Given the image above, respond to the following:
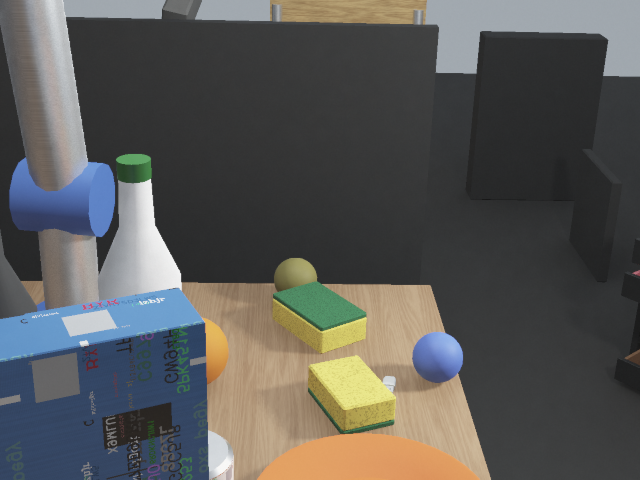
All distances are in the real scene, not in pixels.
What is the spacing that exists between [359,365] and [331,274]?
44.3 cm

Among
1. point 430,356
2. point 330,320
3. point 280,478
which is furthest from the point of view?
point 330,320

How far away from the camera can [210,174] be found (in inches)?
55.75

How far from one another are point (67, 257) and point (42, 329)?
50.0 cm

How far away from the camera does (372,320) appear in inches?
48.12

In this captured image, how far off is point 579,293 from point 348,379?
6.587 ft

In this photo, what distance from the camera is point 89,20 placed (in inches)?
52.05

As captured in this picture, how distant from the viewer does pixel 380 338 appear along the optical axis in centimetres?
118.0

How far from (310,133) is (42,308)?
46.4 cm

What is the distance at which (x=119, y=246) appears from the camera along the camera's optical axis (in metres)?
0.86

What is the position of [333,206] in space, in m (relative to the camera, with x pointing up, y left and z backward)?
(0.050, -0.020, -1.442)

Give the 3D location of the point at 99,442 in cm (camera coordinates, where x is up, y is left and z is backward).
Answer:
(-12.8, 14.0, -61.2)

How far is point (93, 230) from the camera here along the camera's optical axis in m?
1.06

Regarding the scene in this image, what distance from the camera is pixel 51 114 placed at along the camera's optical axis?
99.8 centimetres

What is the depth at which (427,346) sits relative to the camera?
1065mm

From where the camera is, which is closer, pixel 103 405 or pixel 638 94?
pixel 103 405

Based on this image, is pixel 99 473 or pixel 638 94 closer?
pixel 99 473

